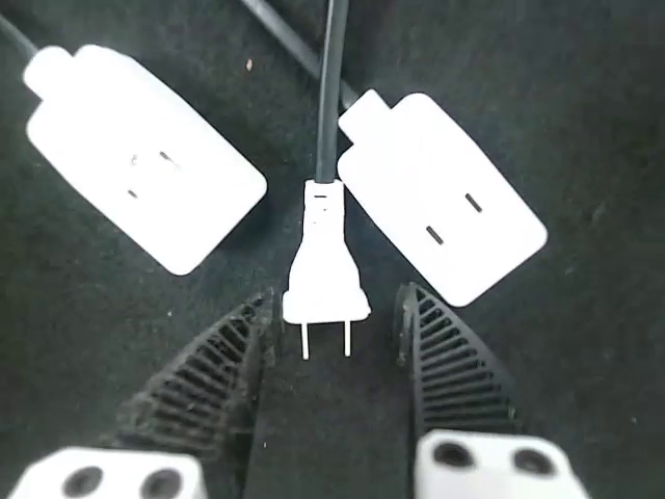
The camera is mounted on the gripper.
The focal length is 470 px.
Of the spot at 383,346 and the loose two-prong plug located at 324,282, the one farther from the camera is the spot at 383,346.
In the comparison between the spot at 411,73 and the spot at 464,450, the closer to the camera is the spot at 464,450.
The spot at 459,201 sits 11.0 centimeters from the camera.
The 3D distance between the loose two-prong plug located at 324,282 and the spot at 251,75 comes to 5.5 centimeters.
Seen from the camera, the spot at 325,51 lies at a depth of 11.0 centimeters.
